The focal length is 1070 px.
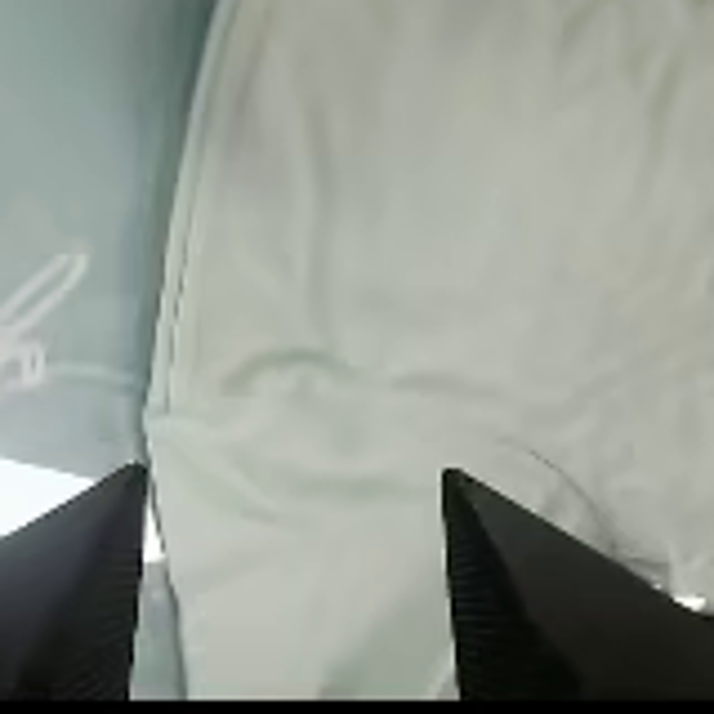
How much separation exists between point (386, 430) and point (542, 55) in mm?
113

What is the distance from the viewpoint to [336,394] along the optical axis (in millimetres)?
295

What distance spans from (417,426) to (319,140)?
0.341 ft

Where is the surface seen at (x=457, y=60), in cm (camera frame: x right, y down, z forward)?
(2.4, -7.2, 26.0)

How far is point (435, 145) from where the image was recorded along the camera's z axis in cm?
27.0

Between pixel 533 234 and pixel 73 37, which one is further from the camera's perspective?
pixel 533 234

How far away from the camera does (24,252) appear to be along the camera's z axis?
22.7 cm

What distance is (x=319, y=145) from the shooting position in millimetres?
251

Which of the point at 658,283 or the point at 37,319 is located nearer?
the point at 37,319

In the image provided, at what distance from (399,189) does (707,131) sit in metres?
0.112

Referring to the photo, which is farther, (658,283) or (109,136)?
(658,283)

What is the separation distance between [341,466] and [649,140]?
0.130 meters

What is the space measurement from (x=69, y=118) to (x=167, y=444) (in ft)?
0.301

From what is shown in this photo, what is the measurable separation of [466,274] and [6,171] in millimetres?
132

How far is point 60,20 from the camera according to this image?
8.11 inches

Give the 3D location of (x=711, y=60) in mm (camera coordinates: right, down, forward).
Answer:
(101, -85, 309)

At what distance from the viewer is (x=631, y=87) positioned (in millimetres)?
297

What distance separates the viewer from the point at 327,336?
28.2 cm

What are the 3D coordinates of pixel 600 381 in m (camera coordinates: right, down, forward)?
(0.081, 0.008, 0.361)

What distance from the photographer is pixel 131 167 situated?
9.03 inches

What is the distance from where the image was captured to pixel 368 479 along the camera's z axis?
1.059ft
